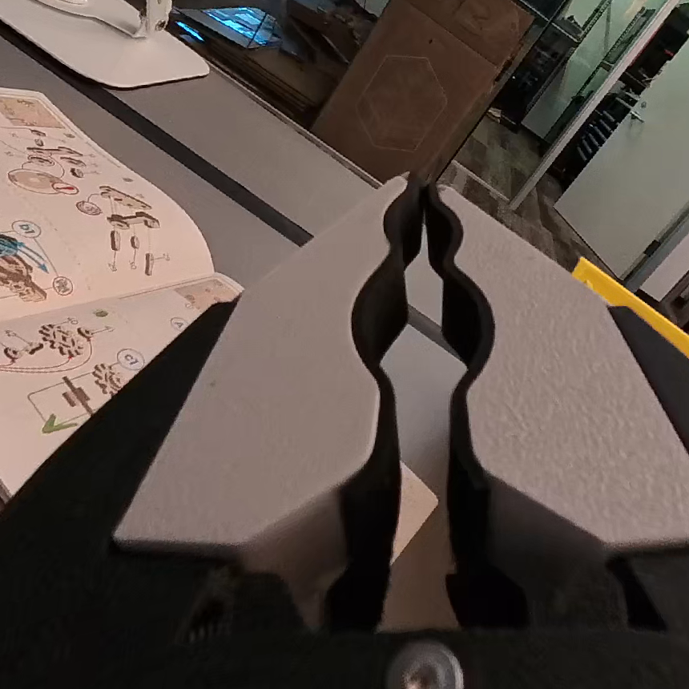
Between pixel 223,251 and pixel 632,227, how much farther out is the latter, in feet?
12.1

Please determine how far apart pixel 400,78 and pixel 93,212 are. Measure in feet.
8.4

Is pixel 620,280 less than 30 feet away from where the picture was taken? Yes or no?
yes

I'd like the distance from the camera to pixel 147,125. Measure in feet.
1.3

Estimate, in the real 3D scene, the distance from pixel 223,251 to pixel 620,280. Measure in feet.
13.7

Which of the two, pixel 93,212 or pixel 400,78, is further from the camera?
pixel 400,78

Is pixel 585,197 more distant from the camera than 7.9 feet? Yes or no?
yes

Give me the direct distance from pixel 147,125 to pixel 632,227. Measure in feet.
13.9

